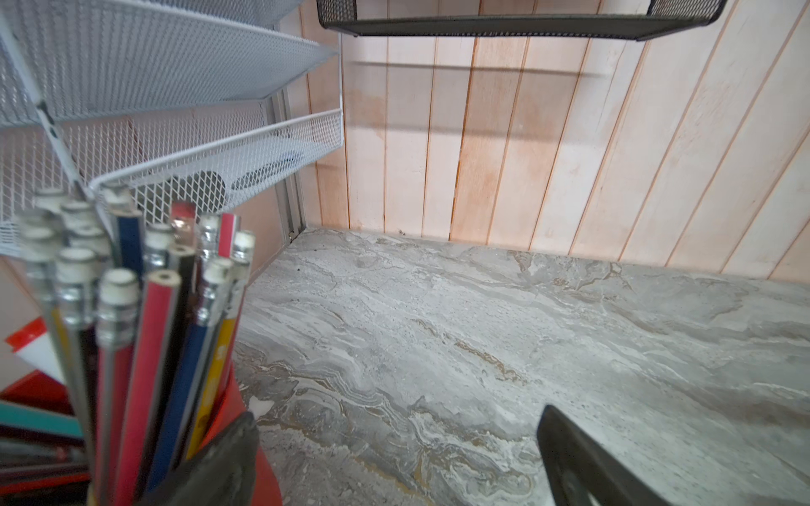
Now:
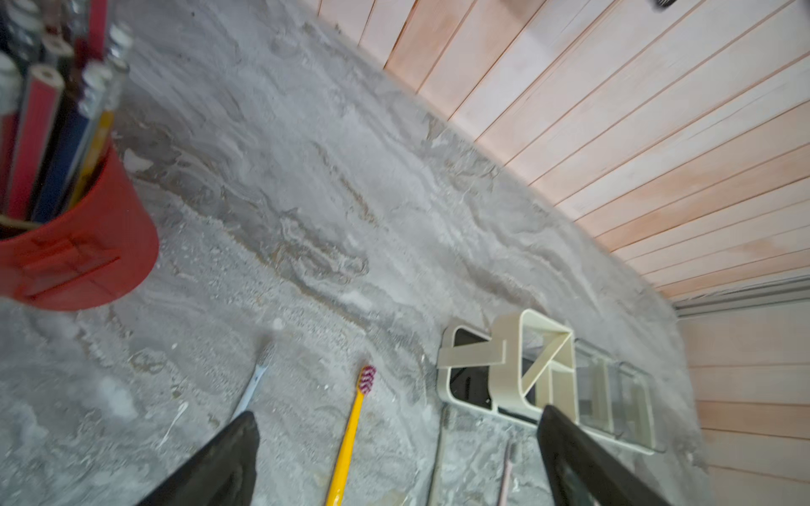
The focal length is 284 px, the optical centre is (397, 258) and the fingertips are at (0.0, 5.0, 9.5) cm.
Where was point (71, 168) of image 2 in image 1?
[187, 406]
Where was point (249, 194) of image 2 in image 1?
[369, 399]
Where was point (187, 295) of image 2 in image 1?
out of view
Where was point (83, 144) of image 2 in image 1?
[201, 367]
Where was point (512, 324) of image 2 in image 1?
out of view
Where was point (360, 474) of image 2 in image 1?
out of view
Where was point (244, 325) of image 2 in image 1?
out of view
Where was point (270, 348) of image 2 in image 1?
out of view
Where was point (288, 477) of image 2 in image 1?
out of view
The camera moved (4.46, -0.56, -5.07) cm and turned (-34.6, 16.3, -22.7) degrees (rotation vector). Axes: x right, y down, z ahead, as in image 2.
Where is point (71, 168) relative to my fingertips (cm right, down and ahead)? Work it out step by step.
Same point in image 1: (187, 406)
Lens distortion: small, but non-square pixels can throw off triangulation
Depth ≈ 12.3 cm
Right of the camera ≈ -14.2 cm
Down from the camera ≈ -3.7 cm
Offset = (right, down, depth) - fingertips = (-14.2, -3.7, 12.3) - (0.0, 5.0, 9.5) = (-14.2, -8.7, 2.8) cm
If I closed now, would that point be between the fingertips? no
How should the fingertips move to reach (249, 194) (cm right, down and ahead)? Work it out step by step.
Same point in image 1: (369, 399)
Lens distortion: small, but non-square pixels can throw off triangulation
Depth ≈ 28.5 cm
Right of the camera ≈ -14.8 cm
Down from the camera ≈ -6.1 cm
Offset = (right, down, depth) - fingertips = (-14.8, -6.1, 28.5) - (0.0, 5.0, 9.5) = (-14.8, -11.1, 19.0) cm
If I closed now, would that point be between the fingertips? no
